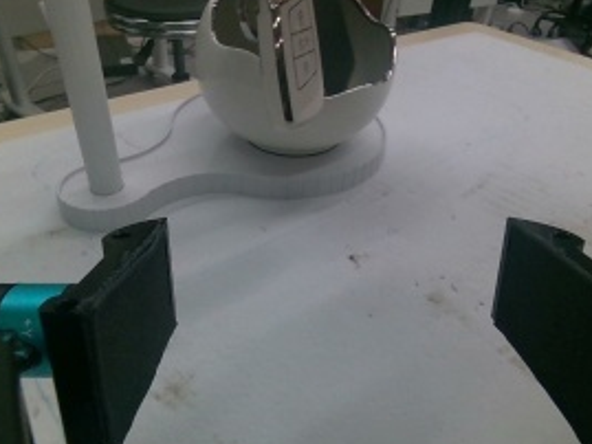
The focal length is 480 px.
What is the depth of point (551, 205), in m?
0.337
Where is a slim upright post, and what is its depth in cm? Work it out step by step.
Location: (80, 80)
Endpoints: (65, 90), (104, 82)
Size in the image = √((104 - 65)² + (90 - 82)²) = 40 px
Physical size ≈ 2.0 cm
Distance from the camera = focal length · physical size / size in the image = 480 · 2.0 / 40 = 24.0 cm
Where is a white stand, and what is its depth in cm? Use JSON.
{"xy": [223, 179], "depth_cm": 31.8}
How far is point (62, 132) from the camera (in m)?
0.371
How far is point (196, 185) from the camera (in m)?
0.316
